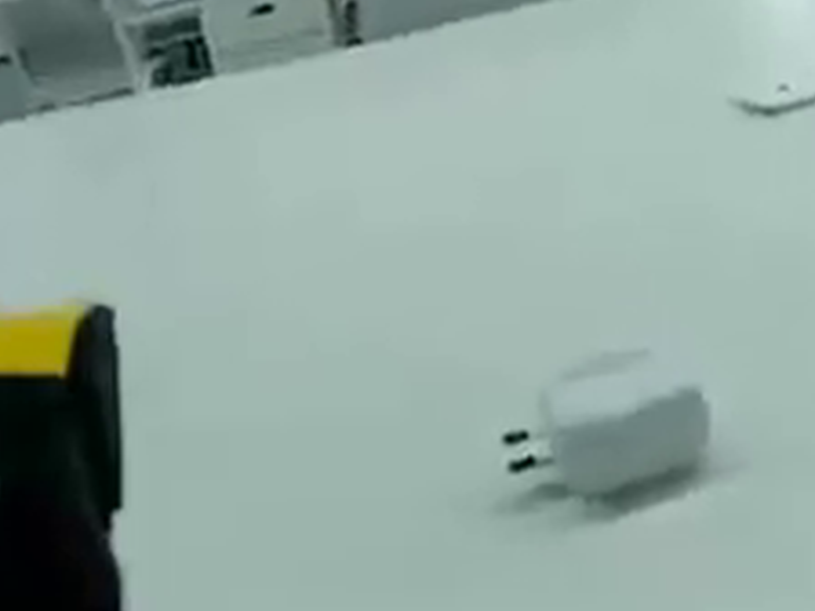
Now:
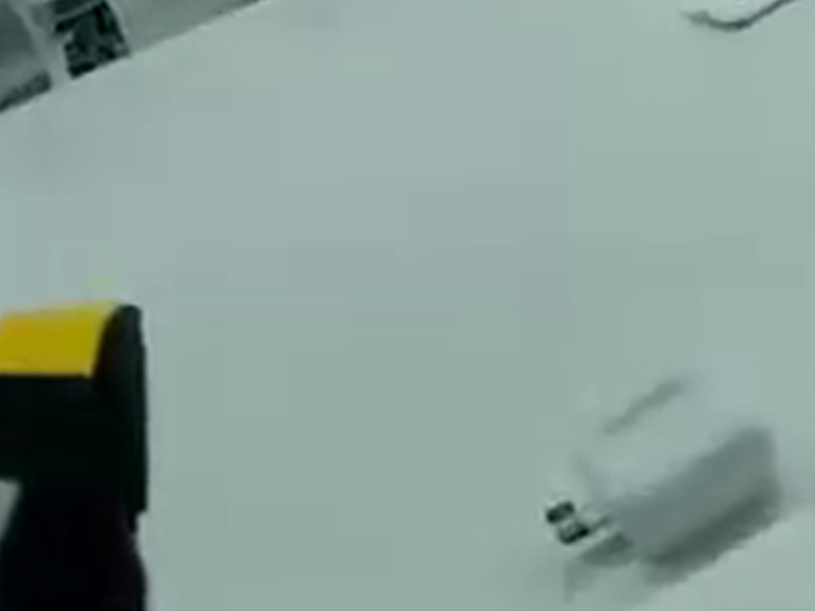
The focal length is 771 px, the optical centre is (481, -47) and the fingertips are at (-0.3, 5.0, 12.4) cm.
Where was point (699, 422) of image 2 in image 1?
[652, 379]
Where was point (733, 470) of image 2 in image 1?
[674, 420]
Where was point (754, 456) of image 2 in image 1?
[696, 412]
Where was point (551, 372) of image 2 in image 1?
[537, 349]
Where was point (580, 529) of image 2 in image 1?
[530, 458]
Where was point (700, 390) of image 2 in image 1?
[659, 361]
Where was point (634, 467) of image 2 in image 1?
[583, 403]
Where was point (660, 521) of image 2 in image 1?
[606, 460]
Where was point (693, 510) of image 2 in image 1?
[640, 455]
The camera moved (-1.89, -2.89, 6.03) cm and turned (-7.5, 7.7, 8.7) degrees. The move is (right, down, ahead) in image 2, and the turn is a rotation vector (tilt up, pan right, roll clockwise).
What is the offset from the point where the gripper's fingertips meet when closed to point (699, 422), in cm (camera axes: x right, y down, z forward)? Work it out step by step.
Same point in image 1: (652, 379)
Lens distortion: too large to triangulate
Estimated depth ≈ 17.1 cm
Right of the camera ≈ 5.8 cm
Down from the camera ≈ 12.4 cm
From the fingertips = (right, down, depth) − fingertips = (5.8, 12.4, 17.1) − (-0.3, 5.0, 12.4) = (6.1, 7.4, 4.7) cm
Between the fingers? no
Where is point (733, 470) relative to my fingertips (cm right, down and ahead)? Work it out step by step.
Same point in image 1: (674, 420)
Lens distortion: too large to triangulate
Estimated depth ≈ 16.4 cm
Right of the camera ≈ 6.8 cm
Down from the camera ≈ 13.9 cm
From the fingertips = (right, down, depth) − fingertips = (6.8, 13.9, 16.4) − (-0.3, 5.0, 12.4) = (7.1, 8.9, 4.0) cm
Between the fingers? no
